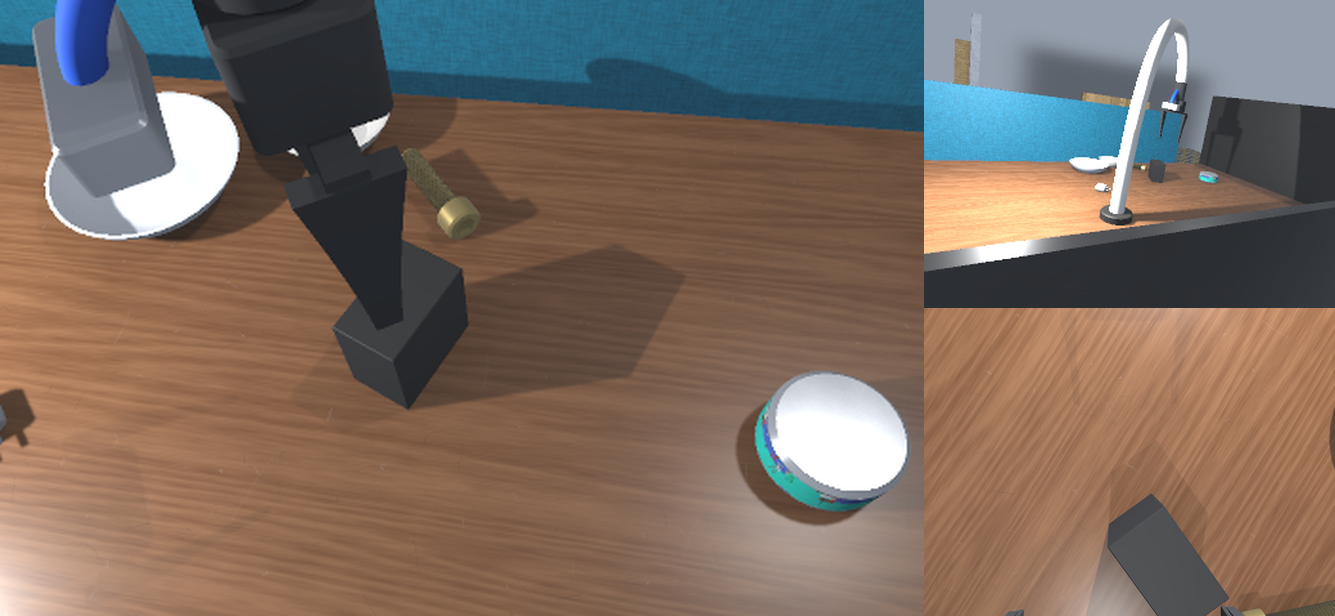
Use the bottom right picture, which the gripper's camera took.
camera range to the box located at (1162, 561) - 22.4 cm
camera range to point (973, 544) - 29.4 cm
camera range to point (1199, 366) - 30.1 cm
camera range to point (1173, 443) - 30.1 cm
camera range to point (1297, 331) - 30.5 cm
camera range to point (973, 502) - 29.4 cm
